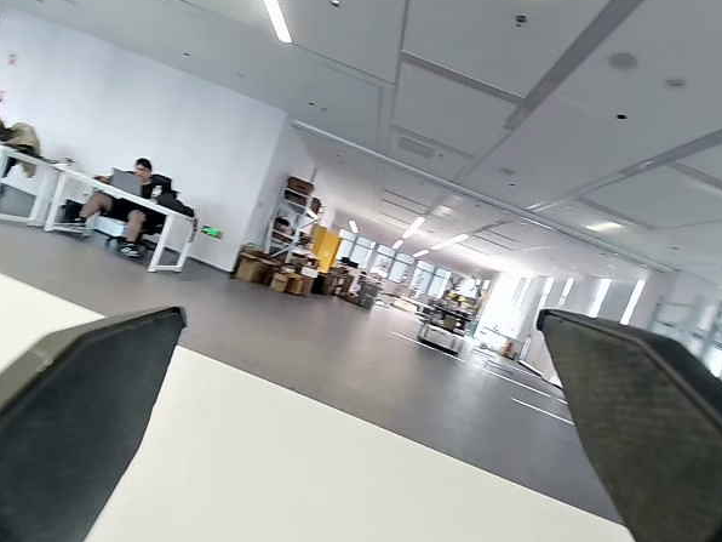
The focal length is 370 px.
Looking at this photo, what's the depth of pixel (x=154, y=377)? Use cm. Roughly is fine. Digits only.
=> 9
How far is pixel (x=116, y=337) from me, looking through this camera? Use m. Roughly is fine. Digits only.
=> 0.07
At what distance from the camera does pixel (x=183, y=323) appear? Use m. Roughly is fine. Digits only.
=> 0.10
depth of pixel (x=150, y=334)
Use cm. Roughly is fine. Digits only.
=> 8
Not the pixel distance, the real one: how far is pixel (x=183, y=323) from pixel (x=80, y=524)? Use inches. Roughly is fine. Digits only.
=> 2
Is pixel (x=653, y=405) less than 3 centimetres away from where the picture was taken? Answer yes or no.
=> no
